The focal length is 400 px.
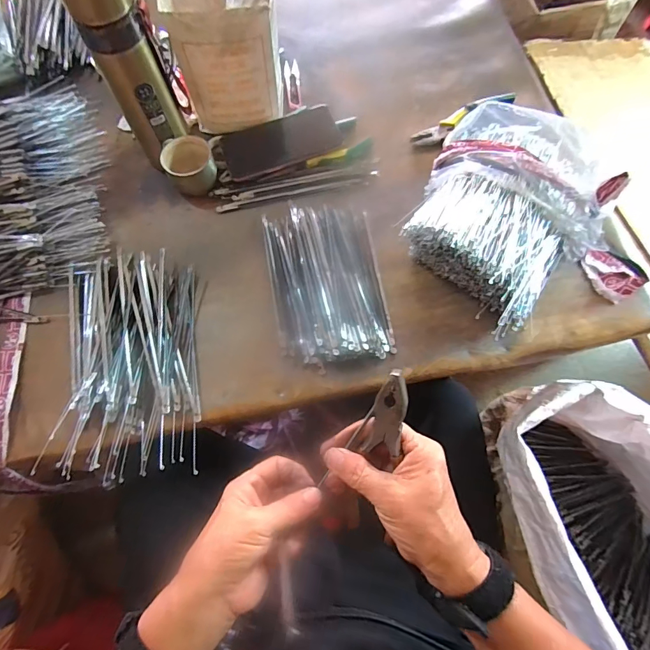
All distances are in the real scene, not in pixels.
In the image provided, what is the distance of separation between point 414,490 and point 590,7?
1.167 metres

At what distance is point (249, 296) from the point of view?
481 mm

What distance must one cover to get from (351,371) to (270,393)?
94mm

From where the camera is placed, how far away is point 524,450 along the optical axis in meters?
0.459

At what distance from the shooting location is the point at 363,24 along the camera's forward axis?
2.064 ft

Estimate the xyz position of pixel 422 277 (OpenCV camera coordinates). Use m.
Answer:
(0.117, -0.056, 0.489)

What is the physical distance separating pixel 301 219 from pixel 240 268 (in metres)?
0.098

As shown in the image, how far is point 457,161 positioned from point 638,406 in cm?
36.3

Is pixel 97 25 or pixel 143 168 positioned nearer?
pixel 97 25

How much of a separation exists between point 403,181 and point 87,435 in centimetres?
49.4

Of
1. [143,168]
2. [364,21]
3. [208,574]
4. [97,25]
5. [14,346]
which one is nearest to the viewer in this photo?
[208,574]

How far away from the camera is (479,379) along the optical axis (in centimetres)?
112.1

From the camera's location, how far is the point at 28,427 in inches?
16.71

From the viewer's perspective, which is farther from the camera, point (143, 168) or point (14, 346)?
point (143, 168)

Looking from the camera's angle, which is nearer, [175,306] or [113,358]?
[113,358]

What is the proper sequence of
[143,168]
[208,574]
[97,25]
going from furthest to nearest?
[143,168]
[97,25]
[208,574]

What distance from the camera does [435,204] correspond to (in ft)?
1.473

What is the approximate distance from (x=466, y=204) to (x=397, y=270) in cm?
10.2

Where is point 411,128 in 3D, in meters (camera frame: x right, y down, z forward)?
(0.116, -0.265, 0.555)

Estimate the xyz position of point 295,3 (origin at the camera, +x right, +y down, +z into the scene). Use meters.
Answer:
(-0.050, -0.523, 0.668)

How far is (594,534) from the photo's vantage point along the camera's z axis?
596 millimetres

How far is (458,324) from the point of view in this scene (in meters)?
0.470

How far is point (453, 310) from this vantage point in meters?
0.476
